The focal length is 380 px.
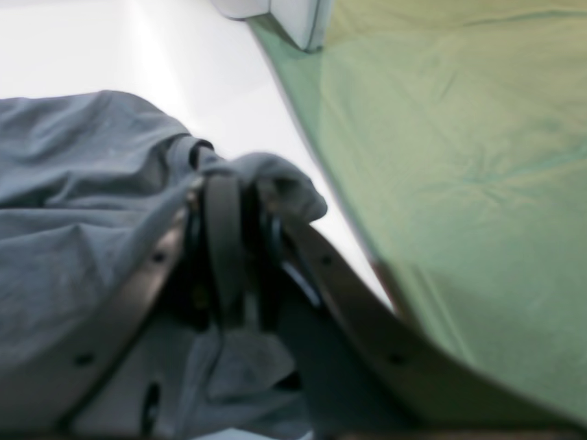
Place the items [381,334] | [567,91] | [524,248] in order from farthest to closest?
[567,91], [524,248], [381,334]

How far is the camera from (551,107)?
18.85 inches

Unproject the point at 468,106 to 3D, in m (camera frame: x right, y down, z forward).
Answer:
(0.194, -0.128, 0.458)

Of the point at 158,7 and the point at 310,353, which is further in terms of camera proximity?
the point at 158,7

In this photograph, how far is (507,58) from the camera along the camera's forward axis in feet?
1.732

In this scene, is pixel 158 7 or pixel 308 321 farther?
pixel 158 7

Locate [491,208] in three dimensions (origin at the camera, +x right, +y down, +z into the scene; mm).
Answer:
(179, -10, 372)

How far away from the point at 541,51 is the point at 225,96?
43.2 cm

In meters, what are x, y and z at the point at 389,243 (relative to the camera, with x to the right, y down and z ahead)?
(0.079, 0.020, 0.331)

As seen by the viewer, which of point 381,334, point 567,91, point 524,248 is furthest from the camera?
point 567,91

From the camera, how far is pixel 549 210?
382mm

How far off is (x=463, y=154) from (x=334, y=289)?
381 mm

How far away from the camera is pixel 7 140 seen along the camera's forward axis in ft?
0.984

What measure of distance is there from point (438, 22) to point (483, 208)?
0.329 metres

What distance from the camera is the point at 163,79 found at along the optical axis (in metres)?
0.418

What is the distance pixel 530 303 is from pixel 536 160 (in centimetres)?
17.2

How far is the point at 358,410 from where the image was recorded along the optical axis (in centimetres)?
6.2

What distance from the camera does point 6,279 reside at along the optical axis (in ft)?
0.734

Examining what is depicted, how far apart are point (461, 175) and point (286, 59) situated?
24.2 centimetres

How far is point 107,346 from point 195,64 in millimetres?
446

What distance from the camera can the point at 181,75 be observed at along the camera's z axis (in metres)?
0.427

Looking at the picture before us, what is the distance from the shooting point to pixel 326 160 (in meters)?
0.377

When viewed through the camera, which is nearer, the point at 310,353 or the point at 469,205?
the point at 310,353
